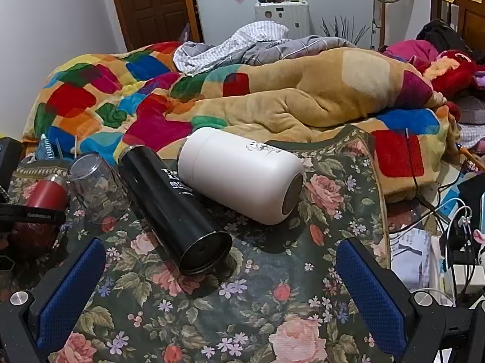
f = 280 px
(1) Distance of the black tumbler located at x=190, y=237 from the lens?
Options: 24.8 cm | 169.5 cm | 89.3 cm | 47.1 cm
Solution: 24.8 cm
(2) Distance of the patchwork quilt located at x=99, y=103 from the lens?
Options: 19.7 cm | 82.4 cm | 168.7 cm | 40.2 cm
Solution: 82.4 cm
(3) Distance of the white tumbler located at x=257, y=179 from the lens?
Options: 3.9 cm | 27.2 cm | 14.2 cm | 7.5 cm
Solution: 27.2 cm
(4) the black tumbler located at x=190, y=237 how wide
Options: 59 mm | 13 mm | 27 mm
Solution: 59 mm
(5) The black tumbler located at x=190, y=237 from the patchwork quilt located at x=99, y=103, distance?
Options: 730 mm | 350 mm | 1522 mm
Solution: 730 mm
